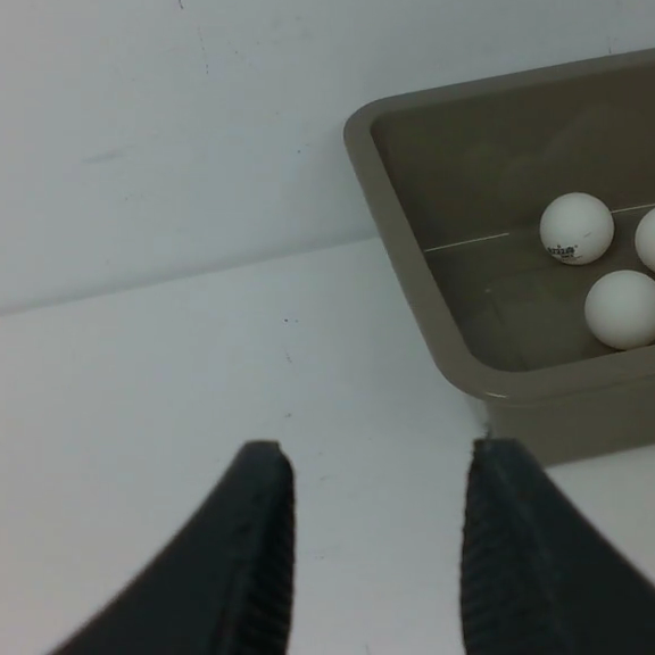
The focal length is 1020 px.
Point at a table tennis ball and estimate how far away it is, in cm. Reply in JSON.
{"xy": [578, 226], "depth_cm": 55.4}
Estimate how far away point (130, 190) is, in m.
0.55
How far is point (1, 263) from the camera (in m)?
0.56
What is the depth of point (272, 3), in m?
0.50
